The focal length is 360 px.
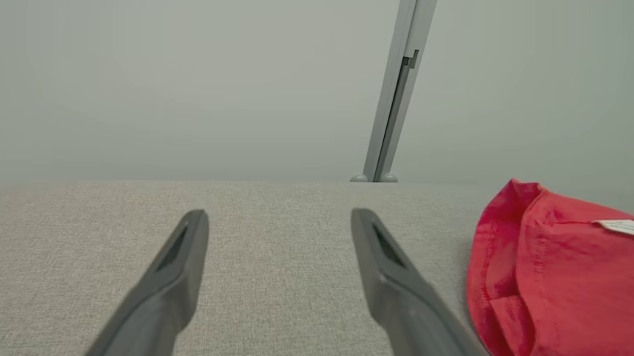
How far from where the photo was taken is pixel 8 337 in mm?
206

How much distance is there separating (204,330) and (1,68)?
633 millimetres

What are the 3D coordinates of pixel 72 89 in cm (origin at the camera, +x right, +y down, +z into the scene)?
(-42.7, -15.6, 60.3)

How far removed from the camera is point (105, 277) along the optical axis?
262 millimetres

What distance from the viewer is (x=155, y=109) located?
64.7 cm

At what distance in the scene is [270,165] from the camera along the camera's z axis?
2.449ft

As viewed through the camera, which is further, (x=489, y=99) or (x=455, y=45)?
(x=489, y=99)

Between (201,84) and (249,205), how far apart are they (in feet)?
1.152

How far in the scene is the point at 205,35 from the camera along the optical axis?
0.611m

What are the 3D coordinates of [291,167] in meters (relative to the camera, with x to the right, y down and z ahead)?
(-0.053, -0.022, 0.758)

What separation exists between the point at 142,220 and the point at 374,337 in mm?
238

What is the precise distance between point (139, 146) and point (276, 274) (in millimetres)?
513

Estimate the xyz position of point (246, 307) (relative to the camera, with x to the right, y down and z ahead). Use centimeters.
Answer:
(-5.0, 9.3, 25.2)

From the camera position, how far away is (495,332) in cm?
24.6

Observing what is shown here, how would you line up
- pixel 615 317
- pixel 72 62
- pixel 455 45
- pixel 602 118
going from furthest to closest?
1. pixel 602 118
2. pixel 455 45
3. pixel 72 62
4. pixel 615 317

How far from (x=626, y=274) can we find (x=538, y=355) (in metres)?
0.093

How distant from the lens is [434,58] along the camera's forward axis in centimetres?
72.2

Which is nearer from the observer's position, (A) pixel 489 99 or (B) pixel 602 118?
(A) pixel 489 99

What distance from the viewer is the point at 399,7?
0.659 metres

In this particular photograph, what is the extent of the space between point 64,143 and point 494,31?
0.839 meters

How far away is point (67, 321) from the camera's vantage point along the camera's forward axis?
8.71 inches

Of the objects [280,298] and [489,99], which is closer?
[280,298]

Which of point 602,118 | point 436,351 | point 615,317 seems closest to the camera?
point 436,351
